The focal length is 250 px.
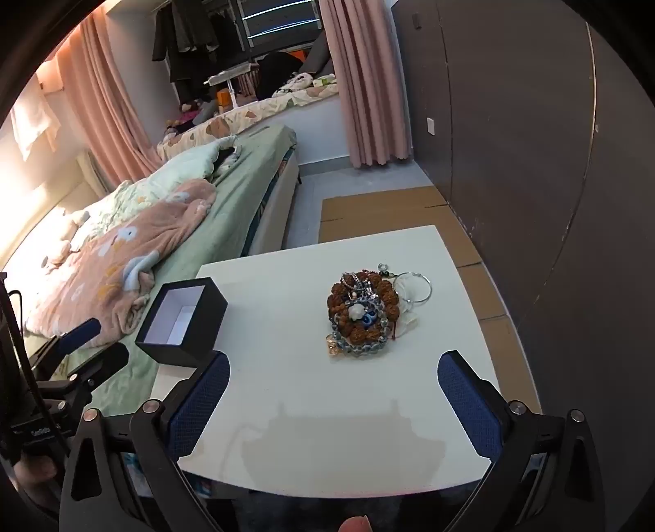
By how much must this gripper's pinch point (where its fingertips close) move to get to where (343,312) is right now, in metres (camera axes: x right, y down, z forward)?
(0.011, -0.005, 0.131)

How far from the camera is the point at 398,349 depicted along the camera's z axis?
0.849 ft

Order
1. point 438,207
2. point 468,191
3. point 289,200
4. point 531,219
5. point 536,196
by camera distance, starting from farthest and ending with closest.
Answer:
point 289,200
point 438,207
point 468,191
point 531,219
point 536,196

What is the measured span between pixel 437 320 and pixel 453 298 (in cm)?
3.8

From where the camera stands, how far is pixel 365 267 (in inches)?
13.92

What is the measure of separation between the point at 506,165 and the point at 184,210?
38.01 inches

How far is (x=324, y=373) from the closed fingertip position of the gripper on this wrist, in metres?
0.145

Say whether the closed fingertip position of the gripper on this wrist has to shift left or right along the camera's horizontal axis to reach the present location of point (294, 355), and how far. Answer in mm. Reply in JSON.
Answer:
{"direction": "left", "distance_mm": 44}

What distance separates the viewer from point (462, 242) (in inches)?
37.40

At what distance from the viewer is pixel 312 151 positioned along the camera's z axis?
63.53 inches

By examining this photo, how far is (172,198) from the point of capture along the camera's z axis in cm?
62.0

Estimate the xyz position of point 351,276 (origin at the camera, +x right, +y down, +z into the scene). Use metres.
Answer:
(0.024, -0.007, 0.307)

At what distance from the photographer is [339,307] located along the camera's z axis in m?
0.267

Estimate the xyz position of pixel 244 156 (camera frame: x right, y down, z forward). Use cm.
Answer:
(-39.0, -56.2, 98.4)

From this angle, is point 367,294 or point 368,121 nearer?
point 367,294

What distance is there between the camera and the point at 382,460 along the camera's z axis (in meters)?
0.183

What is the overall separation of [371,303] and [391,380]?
8.8 centimetres

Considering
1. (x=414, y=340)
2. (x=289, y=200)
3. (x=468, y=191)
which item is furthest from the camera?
(x=289, y=200)

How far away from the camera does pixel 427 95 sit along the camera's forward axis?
3.164 feet

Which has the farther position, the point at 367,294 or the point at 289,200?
the point at 289,200

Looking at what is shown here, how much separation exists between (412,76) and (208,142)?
144.7cm

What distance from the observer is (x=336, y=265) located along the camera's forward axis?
370 millimetres

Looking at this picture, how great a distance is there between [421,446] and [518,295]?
26.13 inches

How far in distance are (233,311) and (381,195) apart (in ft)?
3.903

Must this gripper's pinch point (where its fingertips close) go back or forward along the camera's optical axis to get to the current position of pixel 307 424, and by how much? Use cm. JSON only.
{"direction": "forward", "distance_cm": 9.3}

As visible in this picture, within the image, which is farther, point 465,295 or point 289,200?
point 289,200

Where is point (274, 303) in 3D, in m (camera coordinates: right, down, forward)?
(-0.080, 0.029, 0.347)
